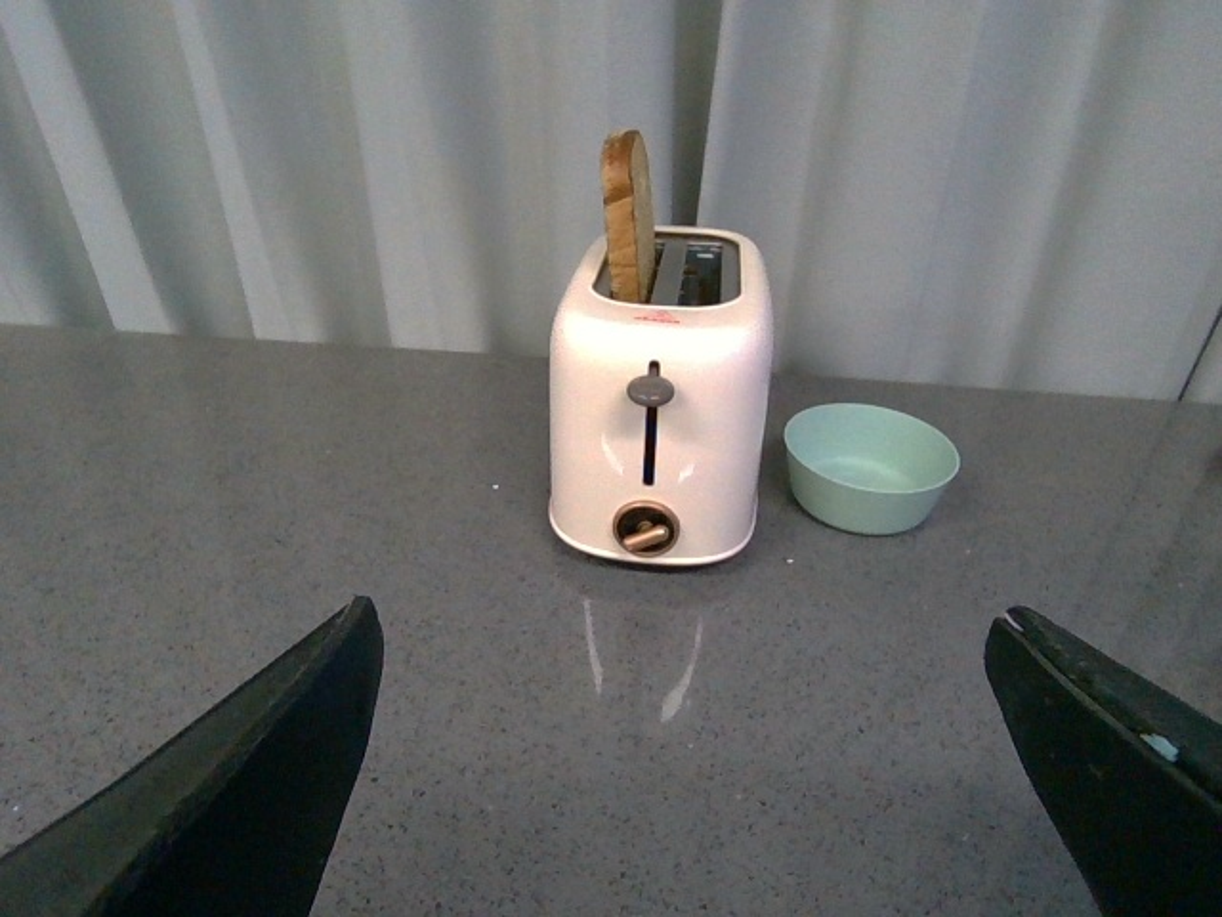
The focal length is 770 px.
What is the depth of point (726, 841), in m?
0.325
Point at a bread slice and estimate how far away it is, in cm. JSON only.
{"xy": [629, 190], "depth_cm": 43.1}
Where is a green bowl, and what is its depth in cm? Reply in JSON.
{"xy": [871, 469], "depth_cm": 58.5}
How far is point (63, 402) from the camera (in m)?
0.670
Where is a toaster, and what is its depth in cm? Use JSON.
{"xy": [659, 413], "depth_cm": 40.4}
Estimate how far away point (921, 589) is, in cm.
46.9
